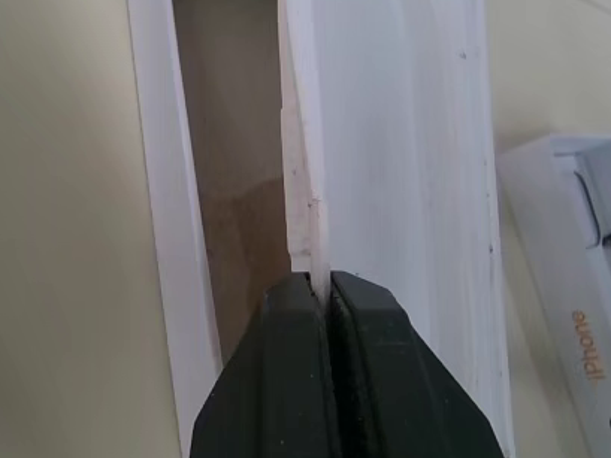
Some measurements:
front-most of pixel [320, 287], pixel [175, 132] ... Pixel [320, 287]
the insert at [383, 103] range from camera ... 0.155 m
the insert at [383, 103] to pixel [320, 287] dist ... 0.080 m
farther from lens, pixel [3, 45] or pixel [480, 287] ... Pixel [480, 287]
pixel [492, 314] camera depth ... 0.170 m
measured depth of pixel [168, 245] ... 0.149 m
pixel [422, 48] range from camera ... 0.164 m
